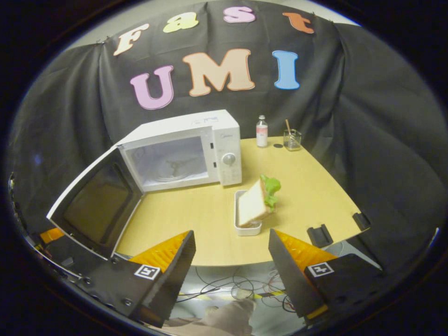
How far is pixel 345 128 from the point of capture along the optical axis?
678 mm

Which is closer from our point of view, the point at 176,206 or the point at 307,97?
the point at 176,206

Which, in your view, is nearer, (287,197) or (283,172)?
(287,197)

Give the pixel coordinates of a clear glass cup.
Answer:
[292,140]

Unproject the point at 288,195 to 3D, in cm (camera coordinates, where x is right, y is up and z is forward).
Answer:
(22.2, -10.8, 47.3)

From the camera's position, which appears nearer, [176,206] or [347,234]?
[347,234]

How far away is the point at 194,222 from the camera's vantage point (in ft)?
1.396

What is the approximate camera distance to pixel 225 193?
0.527 meters

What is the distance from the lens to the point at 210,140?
45.9 cm

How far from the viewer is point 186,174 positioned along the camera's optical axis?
57.1 cm

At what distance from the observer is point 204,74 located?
63.4 centimetres

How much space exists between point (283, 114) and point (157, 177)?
30.22 inches

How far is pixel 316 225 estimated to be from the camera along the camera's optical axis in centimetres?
34.8

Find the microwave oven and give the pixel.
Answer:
(192, 145)

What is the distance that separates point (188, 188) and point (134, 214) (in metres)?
0.247

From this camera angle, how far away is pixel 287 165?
0.620 m

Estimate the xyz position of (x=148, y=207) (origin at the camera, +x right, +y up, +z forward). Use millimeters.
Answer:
(-287, -166, 497)

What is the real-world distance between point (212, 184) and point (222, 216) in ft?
0.583

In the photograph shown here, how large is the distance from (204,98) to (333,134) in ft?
2.861
